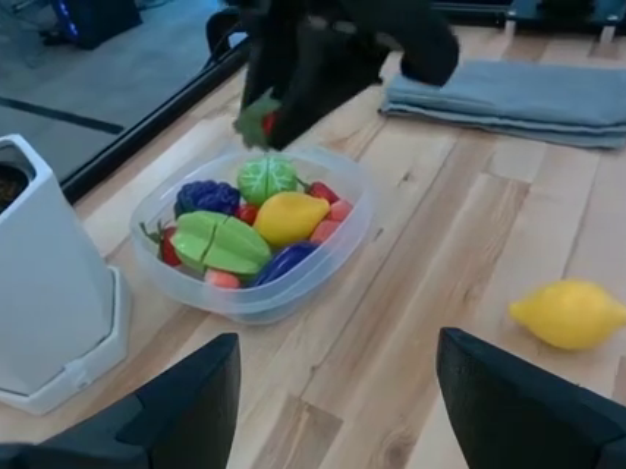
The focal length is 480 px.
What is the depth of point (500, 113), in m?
0.46
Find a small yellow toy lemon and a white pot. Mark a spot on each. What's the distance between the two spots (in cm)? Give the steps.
Small yellow toy lemon: at (572, 314), depth: about 28.1 cm
White pot: at (9, 314), depth: about 26.7 cm
Difference in the image plane: about 32.7 cm
Depth difference = 28.1 - 26.7 = 1.4 cm
Straight-line distance = sqrt(difference in the image plane^2 + depth difference^2) = sqrt(32.7^2 + 1.4^2) = 32.7 cm
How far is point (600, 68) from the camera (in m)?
0.51
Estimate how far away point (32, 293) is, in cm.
27.4
